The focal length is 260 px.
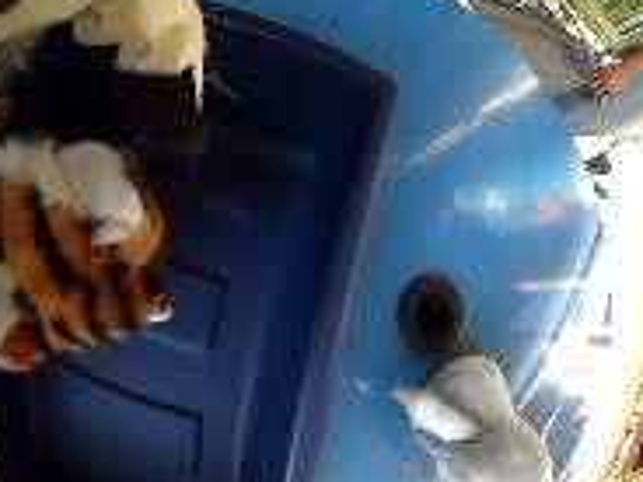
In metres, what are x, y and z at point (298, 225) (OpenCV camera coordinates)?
(-0.017, -0.011, 0.194)

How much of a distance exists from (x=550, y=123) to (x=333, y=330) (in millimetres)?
539

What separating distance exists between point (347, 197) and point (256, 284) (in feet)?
0.346

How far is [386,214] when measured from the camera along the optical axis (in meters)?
0.224

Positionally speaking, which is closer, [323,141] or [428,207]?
[323,141]

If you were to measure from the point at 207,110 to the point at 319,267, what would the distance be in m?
0.144

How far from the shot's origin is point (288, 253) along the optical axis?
0.192 metres

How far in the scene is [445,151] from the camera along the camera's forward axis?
0.829 ft

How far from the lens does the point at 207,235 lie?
18.3 centimetres

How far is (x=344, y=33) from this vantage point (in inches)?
9.67

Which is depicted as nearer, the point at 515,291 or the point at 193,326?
the point at 193,326

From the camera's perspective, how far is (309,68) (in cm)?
12.2

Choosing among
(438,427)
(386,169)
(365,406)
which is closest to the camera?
(438,427)

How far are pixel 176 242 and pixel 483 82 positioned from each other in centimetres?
42.0

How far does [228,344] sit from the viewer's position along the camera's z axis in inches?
6.90

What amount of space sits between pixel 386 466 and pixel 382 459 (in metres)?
0.010

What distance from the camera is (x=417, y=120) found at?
25.0 cm

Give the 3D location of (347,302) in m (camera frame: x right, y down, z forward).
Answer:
(0.010, 0.024, 0.101)

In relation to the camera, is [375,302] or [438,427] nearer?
[438,427]

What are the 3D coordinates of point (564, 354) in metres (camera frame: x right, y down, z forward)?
(0.353, 0.182, 0.267)

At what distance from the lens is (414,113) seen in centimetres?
25.1

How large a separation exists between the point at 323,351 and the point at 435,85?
31.5 centimetres

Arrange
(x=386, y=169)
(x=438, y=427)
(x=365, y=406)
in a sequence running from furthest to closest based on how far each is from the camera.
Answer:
1. (x=386, y=169)
2. (x=365, y=406)
3. (x=438, y=427)
